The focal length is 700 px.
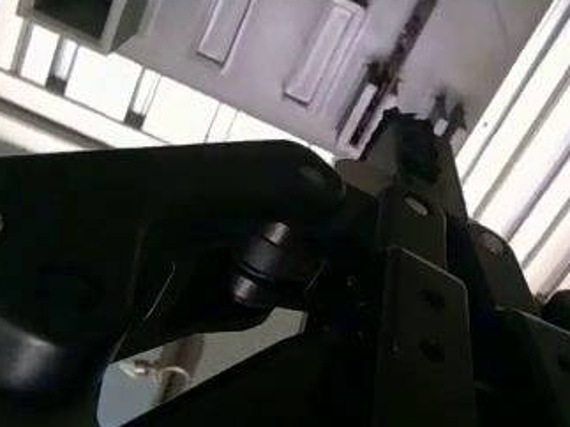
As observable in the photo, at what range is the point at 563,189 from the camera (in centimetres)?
34.3

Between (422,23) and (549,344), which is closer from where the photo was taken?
(549,344)

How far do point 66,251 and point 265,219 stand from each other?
3.2cm

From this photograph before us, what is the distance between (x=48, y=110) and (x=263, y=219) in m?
0.285

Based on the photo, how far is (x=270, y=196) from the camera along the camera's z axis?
0.339ft

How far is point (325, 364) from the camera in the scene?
0.277 ft

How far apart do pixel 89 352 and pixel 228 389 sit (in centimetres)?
1.5

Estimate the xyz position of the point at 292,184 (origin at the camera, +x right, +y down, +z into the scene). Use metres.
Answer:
(0.001, -0.004, 0.107)

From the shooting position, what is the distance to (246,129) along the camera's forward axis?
0.349 m

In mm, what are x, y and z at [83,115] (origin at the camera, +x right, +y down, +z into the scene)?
(-97, -49, 359)

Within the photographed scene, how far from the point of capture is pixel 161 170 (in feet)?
0.321

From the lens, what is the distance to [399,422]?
0.069 m

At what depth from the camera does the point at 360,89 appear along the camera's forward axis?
1.025ft

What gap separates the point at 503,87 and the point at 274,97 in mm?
109

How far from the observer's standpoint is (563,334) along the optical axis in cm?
9.5

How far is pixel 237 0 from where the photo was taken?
1.005 ft

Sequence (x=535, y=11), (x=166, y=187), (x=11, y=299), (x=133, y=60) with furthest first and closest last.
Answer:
(x=133, y=60) > (x=535, y=11) > (x=166, y=187) > (x=11, y=299)

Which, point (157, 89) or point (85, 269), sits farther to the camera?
point (157, 89)

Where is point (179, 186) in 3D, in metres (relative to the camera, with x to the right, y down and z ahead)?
(-0.014, -0.004, 0.096)

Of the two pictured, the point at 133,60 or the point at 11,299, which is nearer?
the point at 11,299

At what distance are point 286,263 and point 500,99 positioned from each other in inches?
9.68

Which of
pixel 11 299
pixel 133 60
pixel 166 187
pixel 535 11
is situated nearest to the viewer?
pixel 11 299
